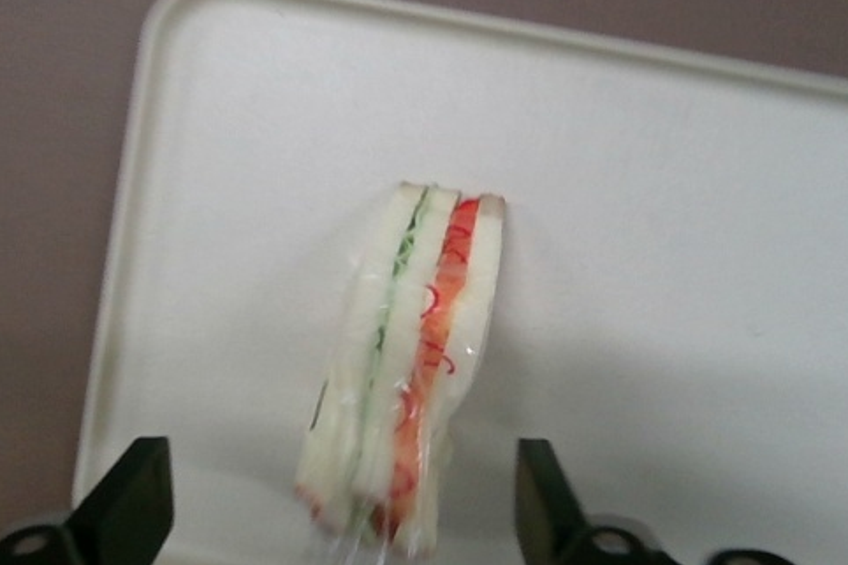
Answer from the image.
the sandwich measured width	49 mm
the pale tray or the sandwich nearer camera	the sandwich
